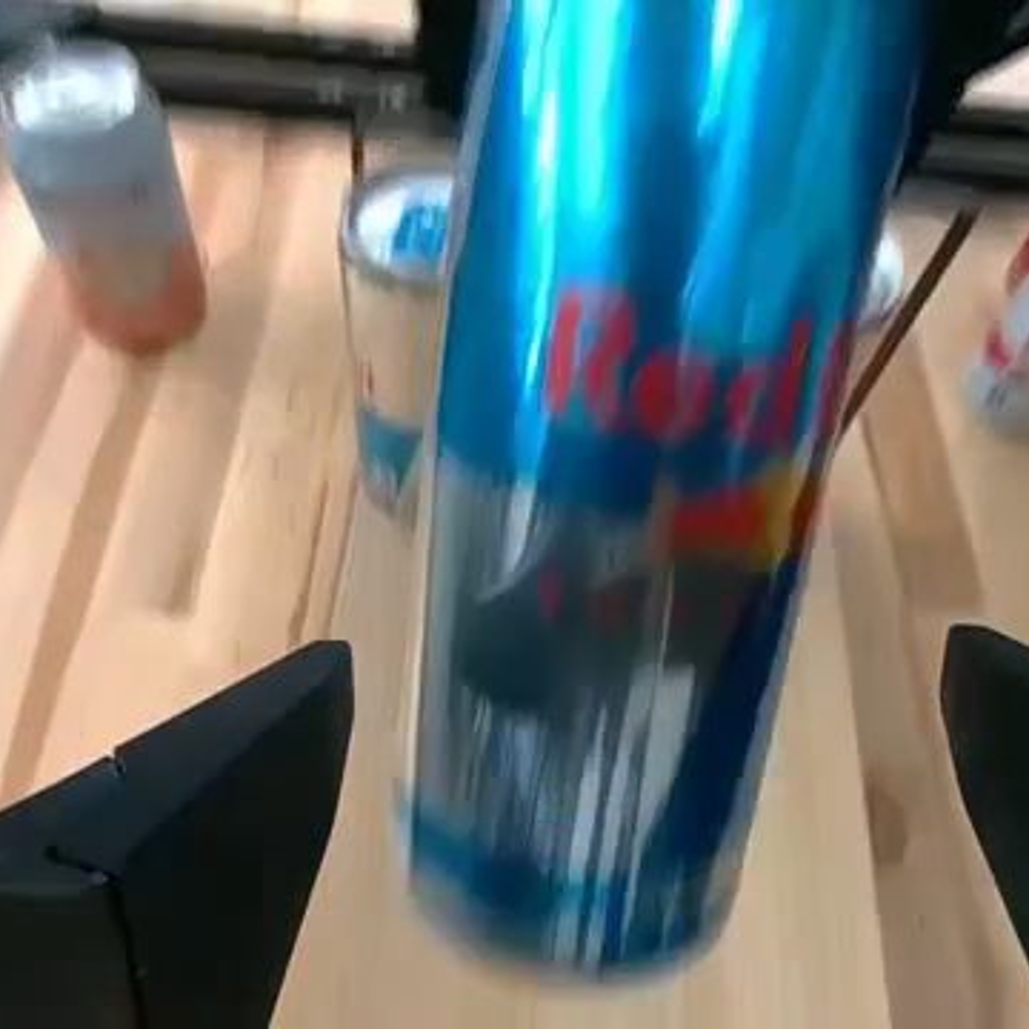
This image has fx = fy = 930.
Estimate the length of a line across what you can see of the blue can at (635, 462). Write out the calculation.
Actual span ≈ 4.5 cm
Opposite edges: (439, 419), (816, 503)
Apparent span = √((816 − 439)² + (503 − 419)²) = 386 px
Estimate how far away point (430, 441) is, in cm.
11.7
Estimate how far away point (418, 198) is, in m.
0.276
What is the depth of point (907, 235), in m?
0.565
